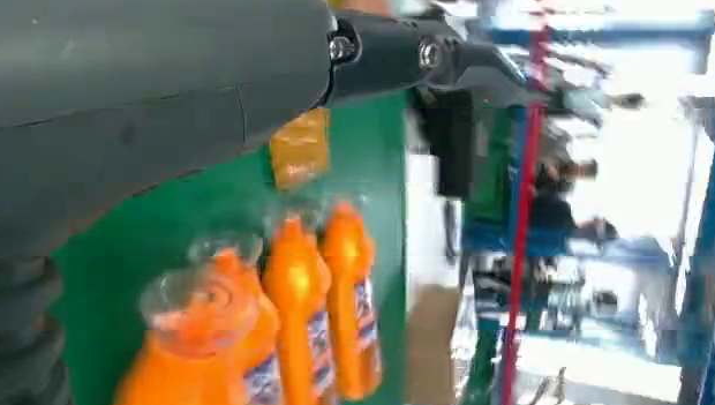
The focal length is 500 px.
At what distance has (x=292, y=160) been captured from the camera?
20.33 inches

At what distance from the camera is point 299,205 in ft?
1.758

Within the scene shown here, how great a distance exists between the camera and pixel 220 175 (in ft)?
1.431

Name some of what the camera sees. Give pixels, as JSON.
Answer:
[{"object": "bottles", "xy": [249, 346]}]

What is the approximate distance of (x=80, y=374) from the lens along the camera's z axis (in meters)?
0.334
